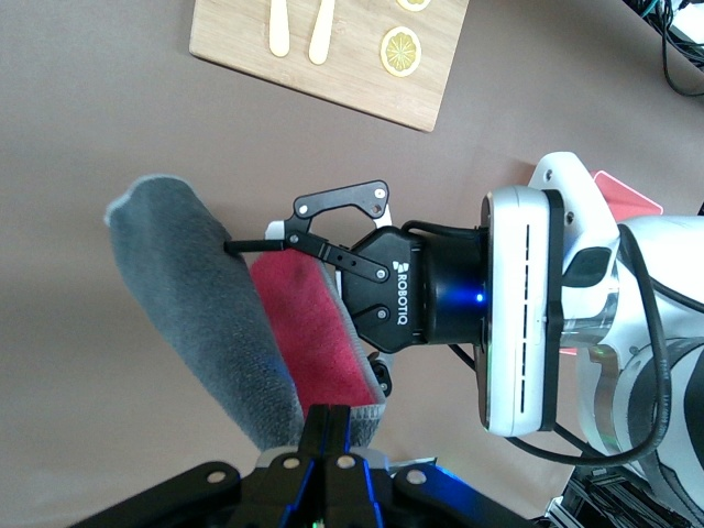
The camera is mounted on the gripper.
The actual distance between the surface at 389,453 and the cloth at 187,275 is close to 73.5cm.
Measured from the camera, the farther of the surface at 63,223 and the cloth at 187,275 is the surface at 63,223.
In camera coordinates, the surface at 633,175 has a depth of 89.9cm.
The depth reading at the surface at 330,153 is 57.2cm.
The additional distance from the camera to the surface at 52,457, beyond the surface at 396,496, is 42.9cm.
